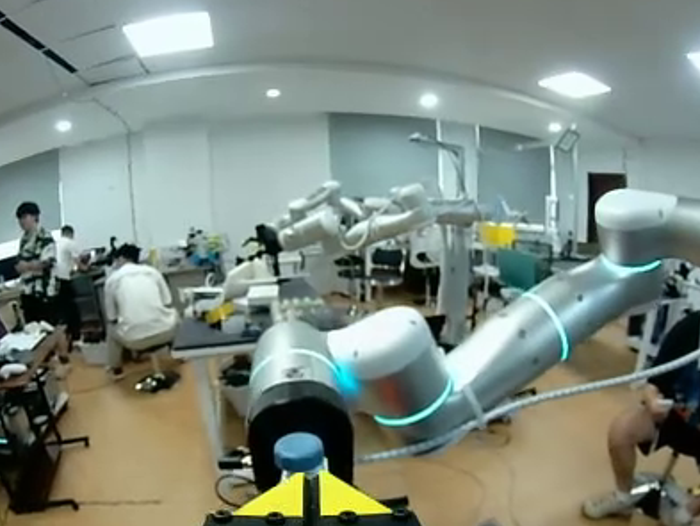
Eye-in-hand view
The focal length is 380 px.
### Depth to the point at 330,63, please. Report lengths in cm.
323 cm

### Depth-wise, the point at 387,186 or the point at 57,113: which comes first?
the point at 57,113

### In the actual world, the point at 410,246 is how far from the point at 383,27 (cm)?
270 cm

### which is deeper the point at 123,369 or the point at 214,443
the point at 123,369

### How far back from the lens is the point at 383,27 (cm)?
255 cm

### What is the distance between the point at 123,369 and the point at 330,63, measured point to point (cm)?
334 cm

